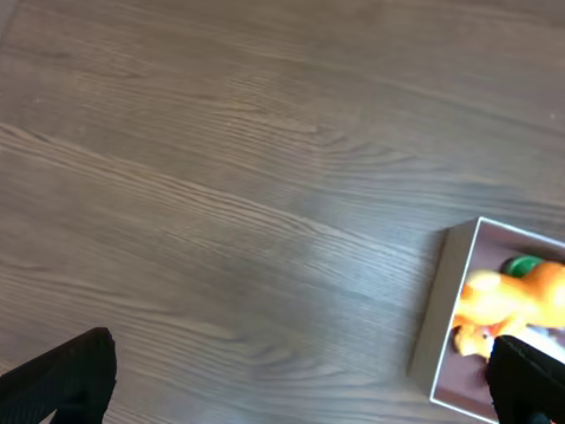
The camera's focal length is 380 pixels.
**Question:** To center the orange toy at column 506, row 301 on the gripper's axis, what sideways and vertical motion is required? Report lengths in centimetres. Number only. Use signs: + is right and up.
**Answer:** 20.7, -18.4

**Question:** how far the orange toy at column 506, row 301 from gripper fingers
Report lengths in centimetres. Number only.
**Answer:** 36.9

